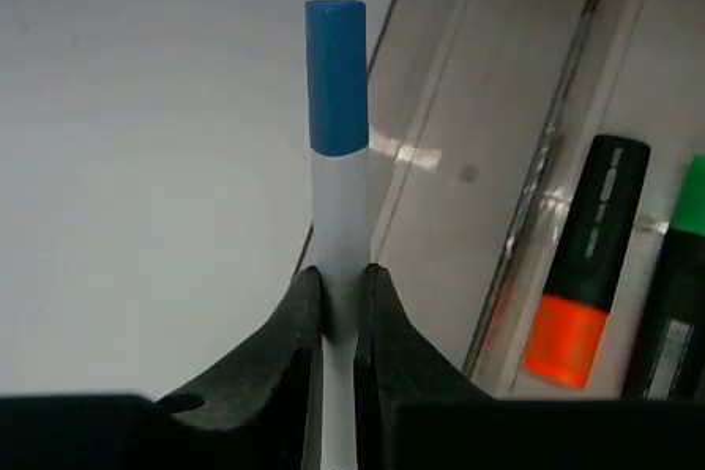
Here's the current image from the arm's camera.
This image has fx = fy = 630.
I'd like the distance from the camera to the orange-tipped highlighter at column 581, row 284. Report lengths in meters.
0.251 meters.
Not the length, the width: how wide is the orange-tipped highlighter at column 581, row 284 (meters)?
0.026 meters.
